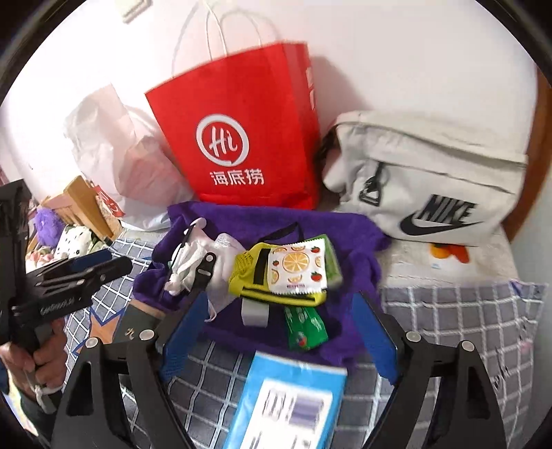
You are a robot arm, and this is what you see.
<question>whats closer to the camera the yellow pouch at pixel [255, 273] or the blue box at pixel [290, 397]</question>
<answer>The blue box.</answer>
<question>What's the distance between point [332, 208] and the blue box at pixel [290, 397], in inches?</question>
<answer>Around 11.8 in.</answer>
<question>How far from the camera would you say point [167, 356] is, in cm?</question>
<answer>Around 6.2 cm.</answer>
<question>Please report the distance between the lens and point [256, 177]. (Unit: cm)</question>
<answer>Around 31.0 cm.</answer>
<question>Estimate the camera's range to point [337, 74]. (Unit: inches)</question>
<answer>Around 10.1 in.</answer>
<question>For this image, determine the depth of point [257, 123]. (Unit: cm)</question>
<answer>Around 24.1 cm.</answer>
